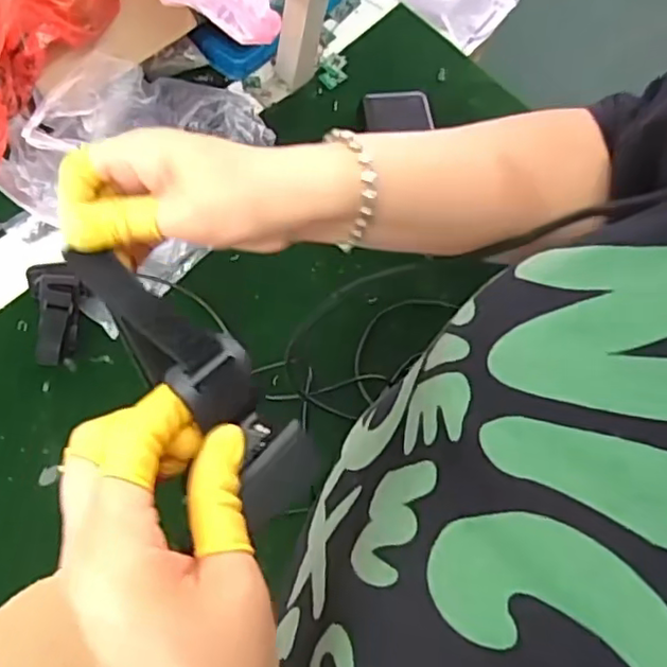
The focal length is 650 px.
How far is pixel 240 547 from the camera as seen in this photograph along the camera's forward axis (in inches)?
9.20

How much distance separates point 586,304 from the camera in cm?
24.6

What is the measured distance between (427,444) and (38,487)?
1.320 feet

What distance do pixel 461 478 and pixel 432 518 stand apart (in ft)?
0.06

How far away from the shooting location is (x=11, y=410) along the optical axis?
55.5 cm

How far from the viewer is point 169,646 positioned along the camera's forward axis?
0.21 metres

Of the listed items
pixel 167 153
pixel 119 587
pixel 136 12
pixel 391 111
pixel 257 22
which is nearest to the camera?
pixel 119 587

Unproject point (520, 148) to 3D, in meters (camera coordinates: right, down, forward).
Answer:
(0.097, -0.099, 0.353)

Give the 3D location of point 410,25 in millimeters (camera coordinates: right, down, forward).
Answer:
(91, -369, 758)

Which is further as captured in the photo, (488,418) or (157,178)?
(157,178)

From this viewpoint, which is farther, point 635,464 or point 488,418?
point 488,418

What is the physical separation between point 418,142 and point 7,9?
1.127ft

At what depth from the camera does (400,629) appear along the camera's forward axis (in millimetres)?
227

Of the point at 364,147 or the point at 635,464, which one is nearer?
the point at 635,464

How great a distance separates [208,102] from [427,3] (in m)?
0.91

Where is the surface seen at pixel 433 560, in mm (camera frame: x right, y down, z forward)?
(31, 74, 234)

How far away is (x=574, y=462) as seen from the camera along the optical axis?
22.0 centimetres

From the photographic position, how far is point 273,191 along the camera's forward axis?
0.29 m

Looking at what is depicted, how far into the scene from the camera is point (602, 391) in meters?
0.23

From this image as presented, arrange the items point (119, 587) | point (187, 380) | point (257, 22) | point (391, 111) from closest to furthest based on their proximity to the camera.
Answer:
point (119, 587) < point (187, 380) < point (257, 22) < point (391, 111)

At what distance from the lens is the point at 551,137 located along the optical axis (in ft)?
1.18
